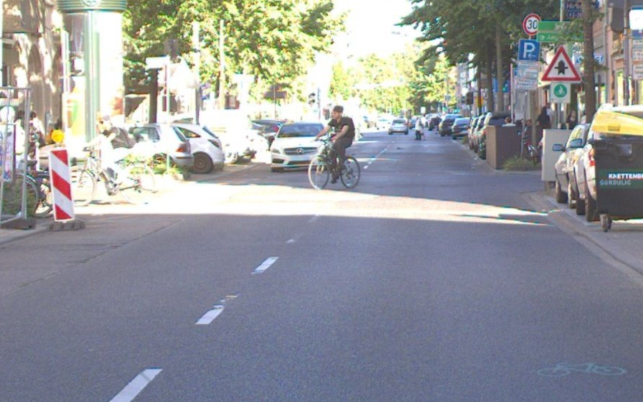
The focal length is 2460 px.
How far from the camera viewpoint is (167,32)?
71.5 m

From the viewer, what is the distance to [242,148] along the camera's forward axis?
7019cm

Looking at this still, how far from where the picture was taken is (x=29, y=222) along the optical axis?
1401 inches

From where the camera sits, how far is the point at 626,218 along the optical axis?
31940 millimetres

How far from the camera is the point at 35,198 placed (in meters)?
36.6

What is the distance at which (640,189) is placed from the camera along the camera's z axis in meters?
31.8

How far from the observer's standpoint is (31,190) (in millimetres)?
36605

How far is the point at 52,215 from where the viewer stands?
36.8 m

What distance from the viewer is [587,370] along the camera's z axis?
48.8 feet
